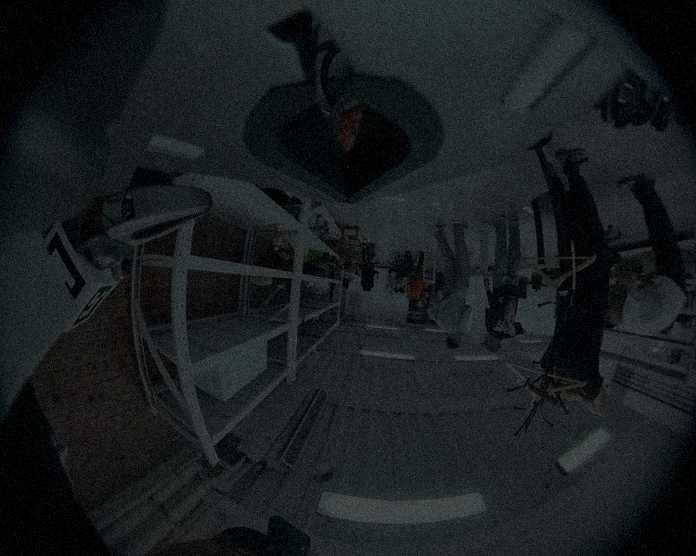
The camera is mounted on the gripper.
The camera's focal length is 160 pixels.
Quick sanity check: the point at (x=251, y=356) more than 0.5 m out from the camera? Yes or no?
Yes.

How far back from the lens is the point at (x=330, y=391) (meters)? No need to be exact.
2.2 m.

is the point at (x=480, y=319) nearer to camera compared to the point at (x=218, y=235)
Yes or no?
No.

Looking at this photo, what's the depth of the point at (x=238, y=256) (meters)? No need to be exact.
1.4 m.

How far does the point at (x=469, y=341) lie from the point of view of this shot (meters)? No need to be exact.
4.6 m.

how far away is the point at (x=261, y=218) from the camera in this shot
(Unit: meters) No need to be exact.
1.1 m.

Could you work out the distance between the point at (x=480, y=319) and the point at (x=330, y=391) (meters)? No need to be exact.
5.0 m.

